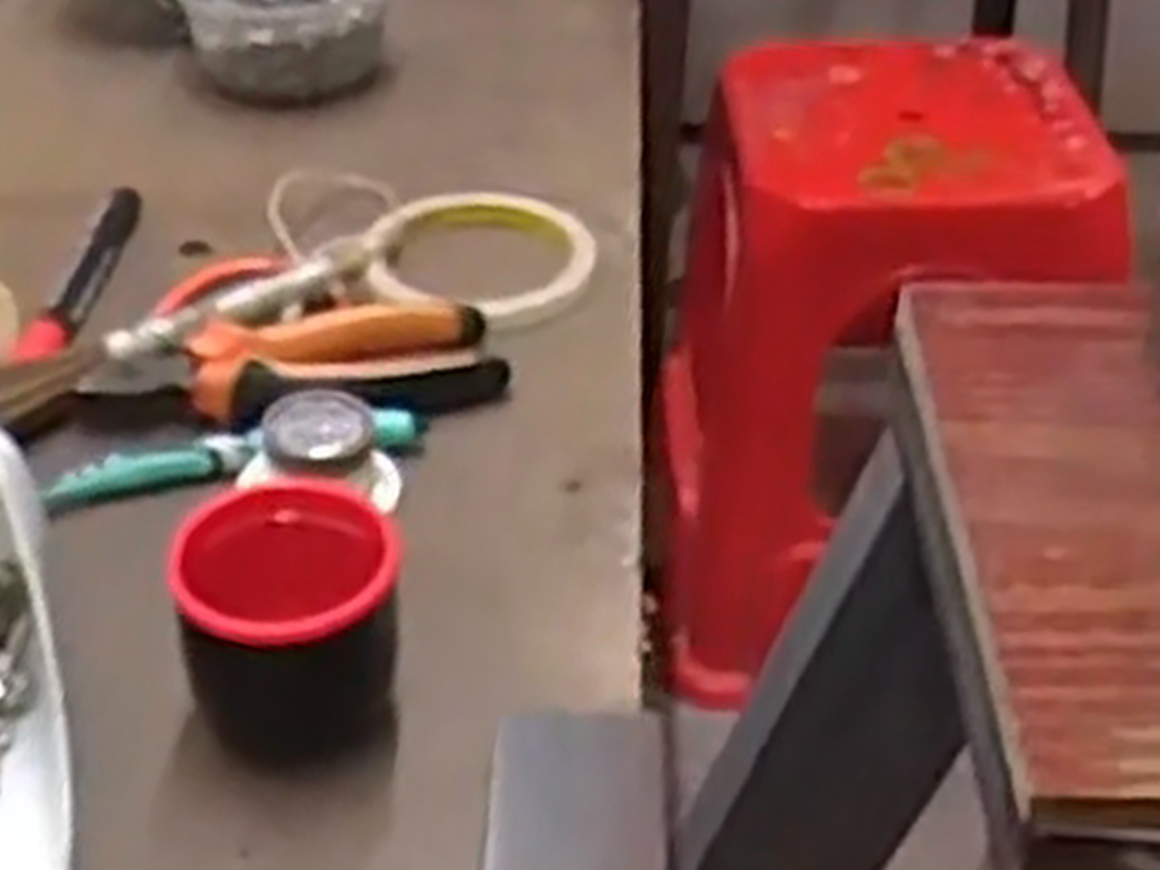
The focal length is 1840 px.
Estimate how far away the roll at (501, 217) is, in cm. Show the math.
Opposite edges: (366, 228), (586, 289)
Actual span across the line of sight ≈ 9.6 cm
Apparent span = √((586 - 366)² + (289 - 228)²) = 228 px
Distance = focal length × actual span / apparent span = 1840 × 9.6 / 228 = 77.5 cm
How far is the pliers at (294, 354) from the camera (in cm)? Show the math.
Opposite edges: (76, 394), (512, 372)
Actual span across the line of sight ≈ 16.2 cm
Apparent span = √((512 - 76)² + (394 - 372)²) = 437 px
Distance = focal length × actual span / apparent span = 1840 × 16.2 / 437 = 68.2 cm
